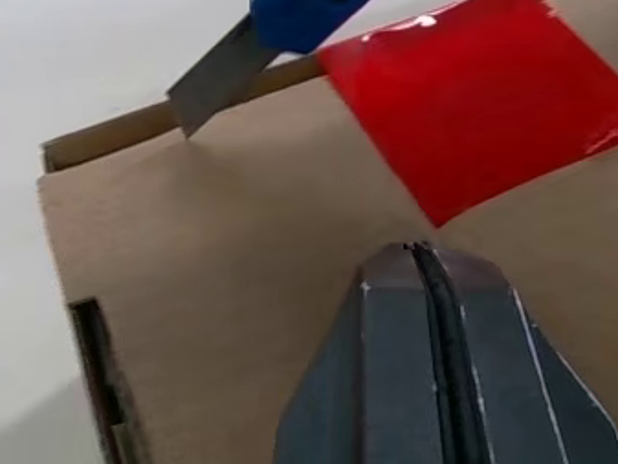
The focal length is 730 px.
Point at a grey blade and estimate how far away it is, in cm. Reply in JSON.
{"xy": [215, 79], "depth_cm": 12.9}
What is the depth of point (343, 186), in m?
0.122
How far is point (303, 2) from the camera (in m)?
0.121
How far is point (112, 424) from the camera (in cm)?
9.6
